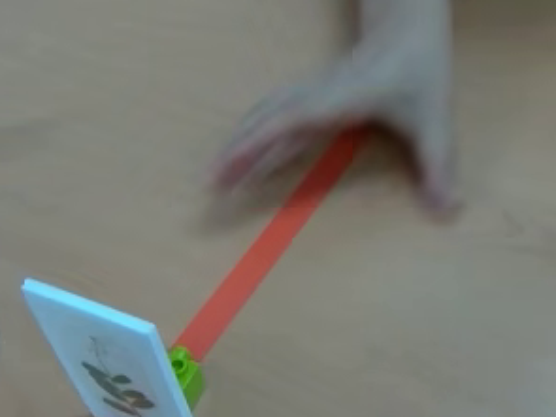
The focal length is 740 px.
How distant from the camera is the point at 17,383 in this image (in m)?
0.398

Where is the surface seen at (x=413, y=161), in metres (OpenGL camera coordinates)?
(0.088, 0.030, -0.476)

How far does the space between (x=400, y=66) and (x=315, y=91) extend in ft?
0.174

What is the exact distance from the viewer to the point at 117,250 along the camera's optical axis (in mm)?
456

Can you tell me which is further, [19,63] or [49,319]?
[19,63]

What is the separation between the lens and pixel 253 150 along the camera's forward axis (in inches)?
17.55

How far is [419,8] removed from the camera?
1.534 feet

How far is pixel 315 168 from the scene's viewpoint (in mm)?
483

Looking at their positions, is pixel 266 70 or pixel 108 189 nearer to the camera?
pixel 108 189

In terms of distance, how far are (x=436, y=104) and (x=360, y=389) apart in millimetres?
182

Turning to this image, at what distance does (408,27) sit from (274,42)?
0.151m

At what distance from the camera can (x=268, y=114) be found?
17.63 inches

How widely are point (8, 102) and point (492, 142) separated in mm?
350

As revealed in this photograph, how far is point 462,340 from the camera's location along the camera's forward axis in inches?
14.94

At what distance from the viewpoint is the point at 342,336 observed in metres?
0.392

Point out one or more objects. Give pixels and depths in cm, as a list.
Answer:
- card (112,370): 32.8 cm

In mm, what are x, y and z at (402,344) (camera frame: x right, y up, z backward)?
(66, -72, -383)

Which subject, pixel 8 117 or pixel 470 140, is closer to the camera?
pixel 470 140
